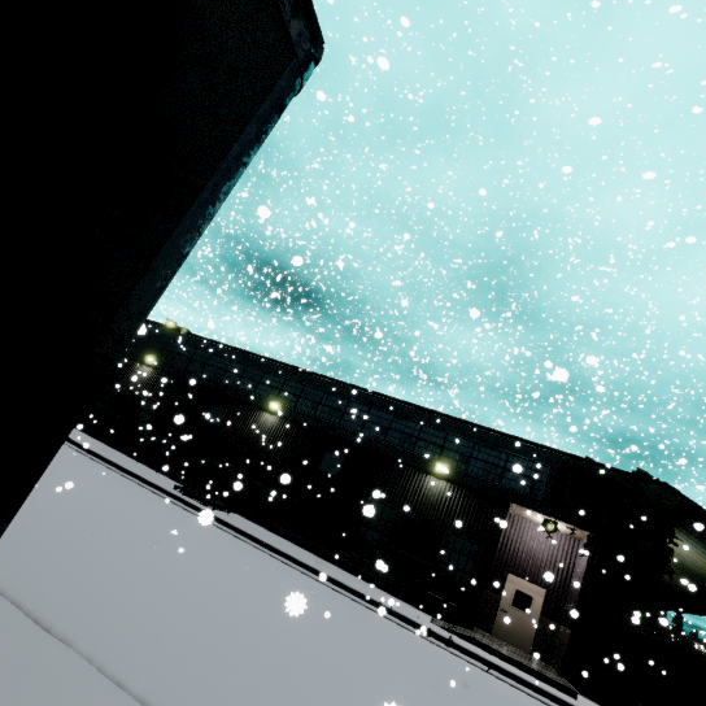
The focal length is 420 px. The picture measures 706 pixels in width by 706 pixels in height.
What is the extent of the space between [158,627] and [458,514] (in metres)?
14.3

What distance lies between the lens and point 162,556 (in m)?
7.94

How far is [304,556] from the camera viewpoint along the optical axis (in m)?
15.6

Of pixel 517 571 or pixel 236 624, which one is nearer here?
pixel 236 624

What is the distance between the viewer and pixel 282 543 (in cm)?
1636

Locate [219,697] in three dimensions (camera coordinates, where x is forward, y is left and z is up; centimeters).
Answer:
(400, 136, -353)

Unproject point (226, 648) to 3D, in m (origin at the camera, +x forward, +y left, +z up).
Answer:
(5.20, 1.67, -3.90)

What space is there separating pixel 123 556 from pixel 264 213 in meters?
6.63

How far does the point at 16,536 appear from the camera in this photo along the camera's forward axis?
561 cm

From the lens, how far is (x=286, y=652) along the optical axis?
6.00 meters

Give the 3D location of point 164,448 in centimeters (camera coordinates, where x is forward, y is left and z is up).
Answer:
(2203, 1029, -531)

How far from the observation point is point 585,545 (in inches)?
608

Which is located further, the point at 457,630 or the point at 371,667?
the point at 457,630

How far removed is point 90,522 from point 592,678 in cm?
1631

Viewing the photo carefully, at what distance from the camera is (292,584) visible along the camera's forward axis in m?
10.9

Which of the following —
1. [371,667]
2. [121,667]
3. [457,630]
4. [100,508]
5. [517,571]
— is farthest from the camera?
[517,571]

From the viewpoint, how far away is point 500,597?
16.9 meters

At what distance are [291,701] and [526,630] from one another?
15746 millimetres

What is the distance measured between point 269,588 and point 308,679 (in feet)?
14.1

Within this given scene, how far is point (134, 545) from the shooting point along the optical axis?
7744 millimetres

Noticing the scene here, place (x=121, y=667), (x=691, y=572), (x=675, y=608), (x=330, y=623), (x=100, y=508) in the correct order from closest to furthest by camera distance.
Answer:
(x=121, y=667)
(x=330, y=623)
(x=100, y=508)
(x=691, y=572)
(x=675, y=608)

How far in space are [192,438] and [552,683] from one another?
60.4 ft

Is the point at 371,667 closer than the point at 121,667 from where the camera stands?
No
